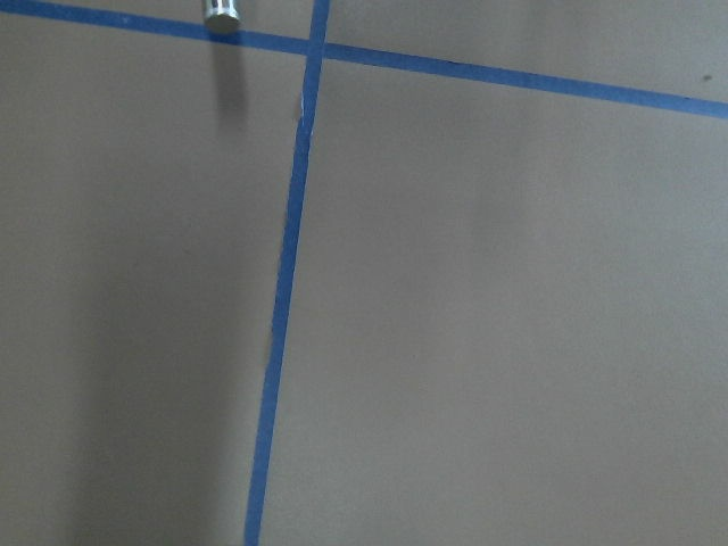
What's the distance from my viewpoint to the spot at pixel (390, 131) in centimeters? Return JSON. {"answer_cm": 33.6}
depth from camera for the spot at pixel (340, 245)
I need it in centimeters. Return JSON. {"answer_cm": 33.4}
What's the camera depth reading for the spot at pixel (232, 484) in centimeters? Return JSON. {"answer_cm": 33.0}
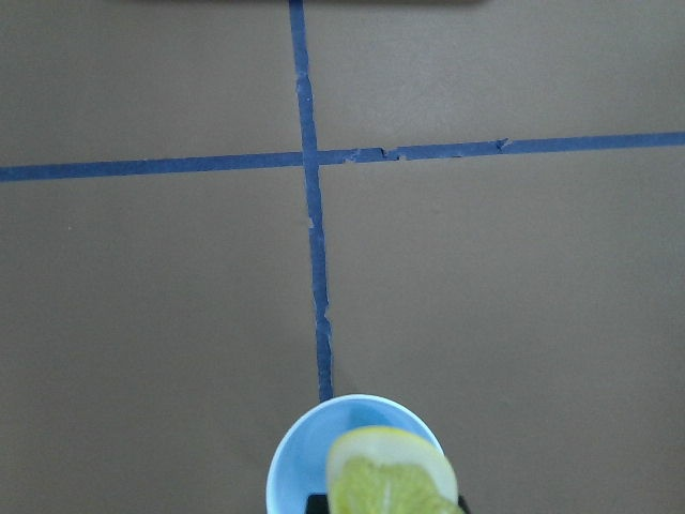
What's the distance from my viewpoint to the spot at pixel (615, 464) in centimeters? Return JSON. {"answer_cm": 29.5}
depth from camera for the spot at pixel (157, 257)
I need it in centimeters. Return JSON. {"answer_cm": 30.3}
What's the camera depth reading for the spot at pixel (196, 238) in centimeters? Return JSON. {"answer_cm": 30.7}
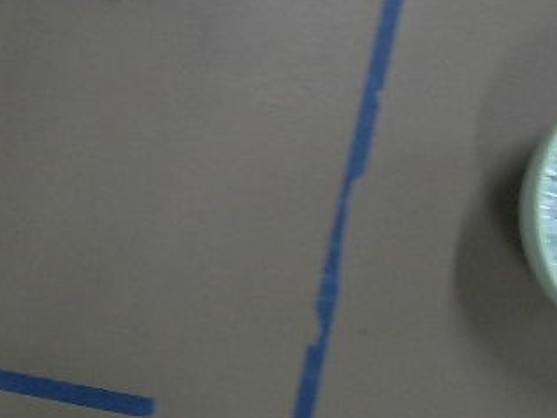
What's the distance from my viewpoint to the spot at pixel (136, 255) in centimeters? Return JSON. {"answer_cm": 39.0}
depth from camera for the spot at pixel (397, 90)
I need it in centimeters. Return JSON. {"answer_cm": 41.9}
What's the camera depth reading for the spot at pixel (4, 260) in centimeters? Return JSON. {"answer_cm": 37.7}
